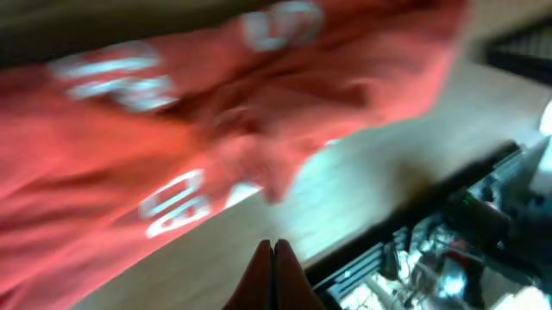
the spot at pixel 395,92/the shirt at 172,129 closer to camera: The shirt at 172,129.
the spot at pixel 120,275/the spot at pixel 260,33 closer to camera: The spot at pixel 260,33.
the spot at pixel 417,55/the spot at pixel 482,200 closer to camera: The spot at pixel 417,55.
